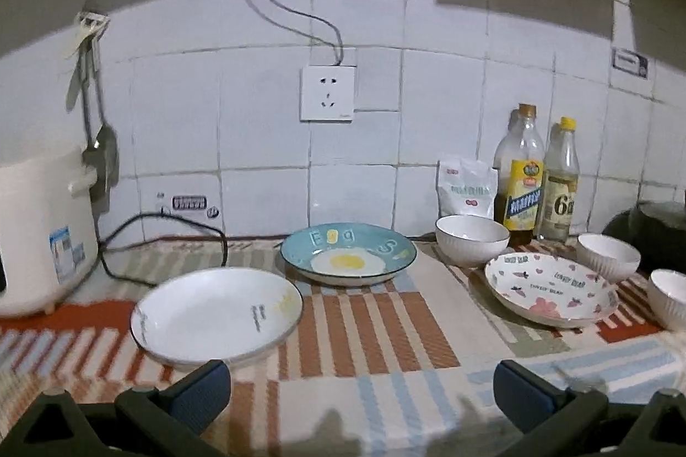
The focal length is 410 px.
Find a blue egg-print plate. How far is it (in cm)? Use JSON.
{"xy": [336, 254], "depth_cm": 64.7}
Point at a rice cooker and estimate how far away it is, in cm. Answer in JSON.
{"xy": [17, 224], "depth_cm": 38.0}
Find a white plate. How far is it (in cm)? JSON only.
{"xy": [226, 314], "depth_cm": 48.5}
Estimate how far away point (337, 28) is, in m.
0.584
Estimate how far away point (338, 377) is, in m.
0.397
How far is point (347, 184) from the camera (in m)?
0.703
